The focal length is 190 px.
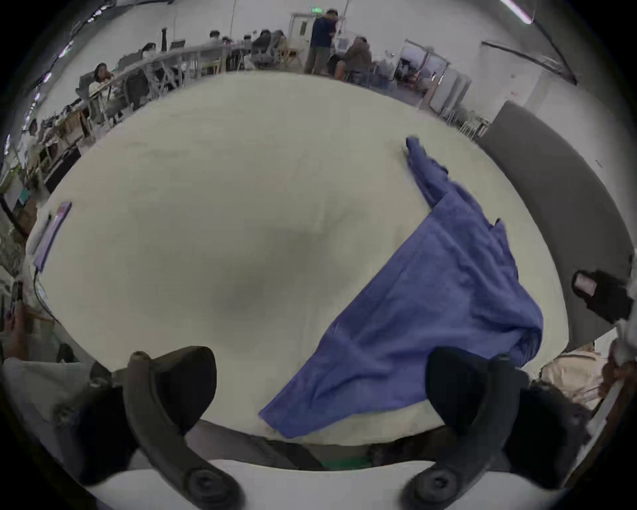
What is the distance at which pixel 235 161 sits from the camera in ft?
0.811

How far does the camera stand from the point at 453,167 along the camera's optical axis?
1.397ft

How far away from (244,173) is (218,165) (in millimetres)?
51

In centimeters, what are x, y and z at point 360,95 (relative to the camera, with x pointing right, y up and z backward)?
(20.1, 76.7, -67.7)

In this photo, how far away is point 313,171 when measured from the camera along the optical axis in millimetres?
264

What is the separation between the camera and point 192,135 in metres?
0.276

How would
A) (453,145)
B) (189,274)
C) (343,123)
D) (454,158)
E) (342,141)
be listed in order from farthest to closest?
(453,145)
(454,158)
(343,123)
(342,141)
(189,274)

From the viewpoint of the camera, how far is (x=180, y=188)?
208mm

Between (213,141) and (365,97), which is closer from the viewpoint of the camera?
(213,141)

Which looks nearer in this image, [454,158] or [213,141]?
[213,141]

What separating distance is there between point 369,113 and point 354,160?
1.261 feet

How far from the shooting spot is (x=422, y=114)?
2.668 feet

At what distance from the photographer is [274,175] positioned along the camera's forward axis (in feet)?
0.801

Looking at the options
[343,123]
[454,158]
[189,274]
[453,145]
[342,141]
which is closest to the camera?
[189,274]

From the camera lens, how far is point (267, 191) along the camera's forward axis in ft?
0.748

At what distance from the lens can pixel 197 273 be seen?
0.169 metres

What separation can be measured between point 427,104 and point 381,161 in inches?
301.69

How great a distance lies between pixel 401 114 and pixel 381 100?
0.198 meters

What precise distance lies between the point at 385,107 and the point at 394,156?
1.694 feet

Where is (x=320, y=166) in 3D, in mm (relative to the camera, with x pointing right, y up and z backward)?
(3, 139, -274)

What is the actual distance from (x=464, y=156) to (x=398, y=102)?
60.0 centimetres

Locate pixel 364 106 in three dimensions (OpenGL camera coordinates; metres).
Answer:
(0.173, 0.561, -0.553)

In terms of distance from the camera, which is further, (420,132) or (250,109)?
(420,132)
